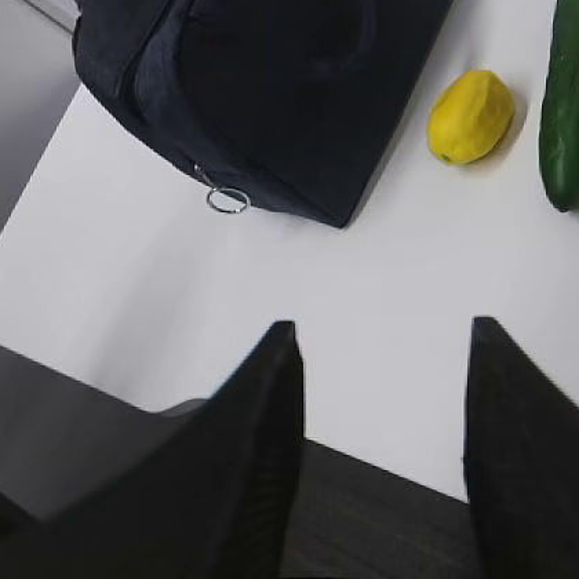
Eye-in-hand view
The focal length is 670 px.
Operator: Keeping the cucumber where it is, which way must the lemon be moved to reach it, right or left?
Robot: right
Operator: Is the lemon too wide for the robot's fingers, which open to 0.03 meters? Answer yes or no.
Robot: Yes
